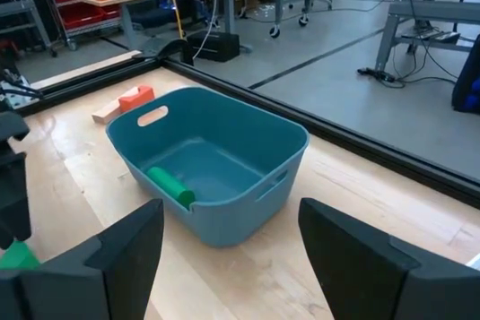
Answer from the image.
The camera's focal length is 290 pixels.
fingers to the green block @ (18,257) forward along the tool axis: 0.124 meters
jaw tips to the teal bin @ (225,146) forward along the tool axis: 0.275 meters
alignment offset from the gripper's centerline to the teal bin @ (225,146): 0.021 meters to the right and 0.065 meters down
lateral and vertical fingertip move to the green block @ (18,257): 0.184 meters to the left and 0.126 meters down
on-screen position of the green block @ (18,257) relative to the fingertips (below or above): below
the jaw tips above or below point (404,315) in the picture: above
